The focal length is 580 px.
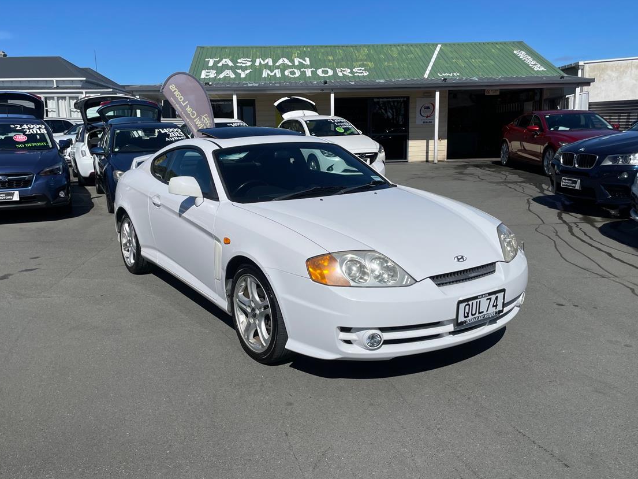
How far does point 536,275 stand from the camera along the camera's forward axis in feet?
19.7

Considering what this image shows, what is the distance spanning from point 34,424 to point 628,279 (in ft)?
17.6

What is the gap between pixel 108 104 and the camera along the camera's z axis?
1519 cm

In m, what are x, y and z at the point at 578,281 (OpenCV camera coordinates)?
(2.56, 0.41, 5.85)

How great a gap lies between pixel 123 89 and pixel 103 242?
14.7 metres

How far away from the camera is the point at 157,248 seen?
5.34m

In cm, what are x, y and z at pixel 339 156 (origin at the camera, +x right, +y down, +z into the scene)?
(18, -75, 526)

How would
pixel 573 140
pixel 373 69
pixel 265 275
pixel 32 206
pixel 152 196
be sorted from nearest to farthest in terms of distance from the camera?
pixel 265 275 → pixel 152 196 → pixel 32 206 → pixel 573 140 → pixel 373 69

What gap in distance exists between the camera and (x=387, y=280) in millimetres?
3390

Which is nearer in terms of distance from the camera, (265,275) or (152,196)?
(265,275)

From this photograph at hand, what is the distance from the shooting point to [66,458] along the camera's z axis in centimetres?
291

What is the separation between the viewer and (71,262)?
678cm

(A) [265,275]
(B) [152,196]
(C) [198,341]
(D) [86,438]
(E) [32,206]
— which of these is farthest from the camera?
(E) [32,206]

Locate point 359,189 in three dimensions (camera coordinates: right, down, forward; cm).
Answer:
(33, -41, 472)

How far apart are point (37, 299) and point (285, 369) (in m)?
2.86

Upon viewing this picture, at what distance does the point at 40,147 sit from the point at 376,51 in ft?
49.6

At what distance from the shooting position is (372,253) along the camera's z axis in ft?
11.3

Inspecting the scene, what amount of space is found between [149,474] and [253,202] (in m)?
2.05

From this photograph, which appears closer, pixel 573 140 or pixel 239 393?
pixel 239 393

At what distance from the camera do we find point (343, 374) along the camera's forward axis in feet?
12.5

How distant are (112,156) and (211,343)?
21.6ft

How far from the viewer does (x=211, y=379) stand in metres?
3.76
